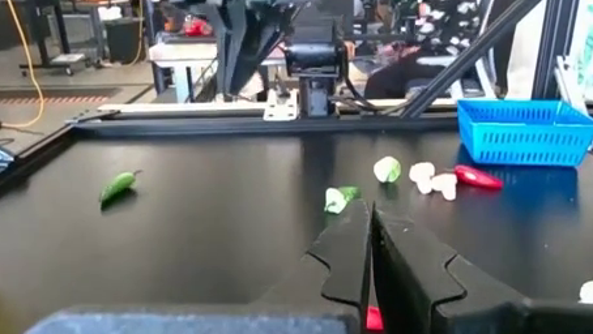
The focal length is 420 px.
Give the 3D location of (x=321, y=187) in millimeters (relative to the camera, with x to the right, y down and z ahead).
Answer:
(28, 21, 455)

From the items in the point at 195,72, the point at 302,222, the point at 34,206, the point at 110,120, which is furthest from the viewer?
the point at 195,72

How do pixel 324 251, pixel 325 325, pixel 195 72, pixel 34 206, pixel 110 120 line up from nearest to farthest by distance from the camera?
pixel 325 325
pixel 324 251
pixel 34 206
pixel 110 120
pixel 195 72

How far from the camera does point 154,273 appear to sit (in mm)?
334

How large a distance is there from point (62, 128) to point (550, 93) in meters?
0.71

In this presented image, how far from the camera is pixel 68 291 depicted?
12.55 inches

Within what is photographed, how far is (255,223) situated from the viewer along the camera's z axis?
1.290 feet

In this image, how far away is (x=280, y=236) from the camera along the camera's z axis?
37.0 cm

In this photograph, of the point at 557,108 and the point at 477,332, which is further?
the point at 557,108

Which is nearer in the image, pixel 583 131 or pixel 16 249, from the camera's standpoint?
pixel 16 249

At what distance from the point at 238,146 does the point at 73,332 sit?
0.54 m

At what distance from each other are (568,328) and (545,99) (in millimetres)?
681

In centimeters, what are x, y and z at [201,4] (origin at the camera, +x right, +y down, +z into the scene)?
(-8.1, -14.1, 36.7)

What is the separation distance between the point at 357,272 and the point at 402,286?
1.2 cm

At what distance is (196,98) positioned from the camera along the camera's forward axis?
1728 mm

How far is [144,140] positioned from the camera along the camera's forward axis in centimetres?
61.2

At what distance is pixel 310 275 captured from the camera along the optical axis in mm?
66

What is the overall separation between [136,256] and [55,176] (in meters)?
0.22

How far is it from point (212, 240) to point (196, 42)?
136.9cm

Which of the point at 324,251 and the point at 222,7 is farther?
the point at 222,7

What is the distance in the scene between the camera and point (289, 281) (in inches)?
2.57

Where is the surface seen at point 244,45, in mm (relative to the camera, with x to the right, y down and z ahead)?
(-44, -105, 365)

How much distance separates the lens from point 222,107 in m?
0.71
